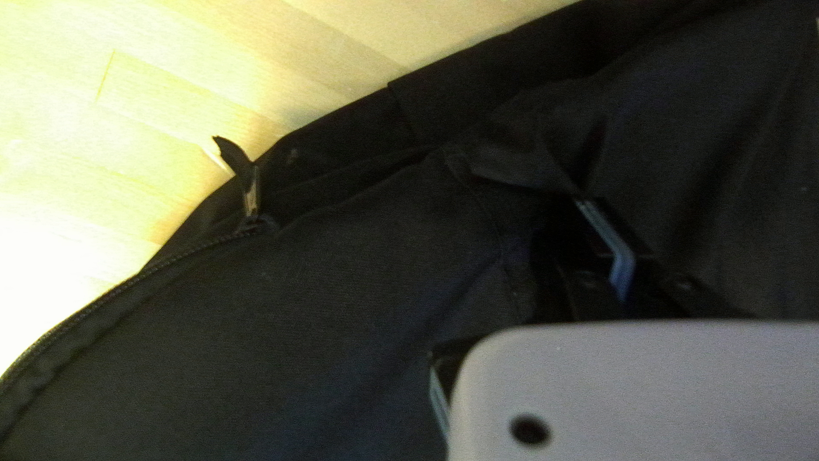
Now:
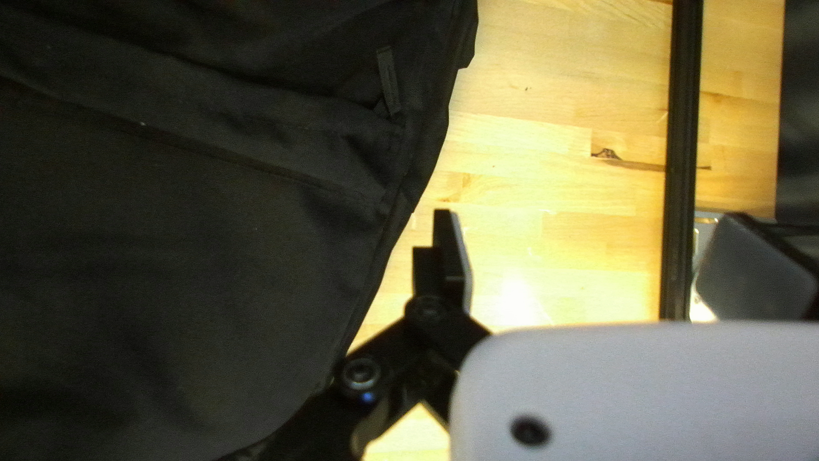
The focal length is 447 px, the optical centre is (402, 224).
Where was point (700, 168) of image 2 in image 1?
out of view
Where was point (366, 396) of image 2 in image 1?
on the gripper
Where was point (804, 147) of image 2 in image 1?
out of view
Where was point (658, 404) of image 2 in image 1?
on the gripper
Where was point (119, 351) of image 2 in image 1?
out of view
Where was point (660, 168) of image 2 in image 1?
out of view
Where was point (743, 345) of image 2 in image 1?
on the gripper
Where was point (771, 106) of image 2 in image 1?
out of view
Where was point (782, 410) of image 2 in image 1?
on the gripper
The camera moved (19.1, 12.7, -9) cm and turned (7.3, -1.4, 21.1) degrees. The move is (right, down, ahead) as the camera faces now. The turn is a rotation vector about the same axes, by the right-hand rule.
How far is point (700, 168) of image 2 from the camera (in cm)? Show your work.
In image 1: out of view, so can't triangulate
Estimated depth ≈ 48.3 cm
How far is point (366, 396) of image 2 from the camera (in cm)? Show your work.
In image 1: it moves with the camera, so can't triangulate
Estimated depth ≈ 9.0 cm
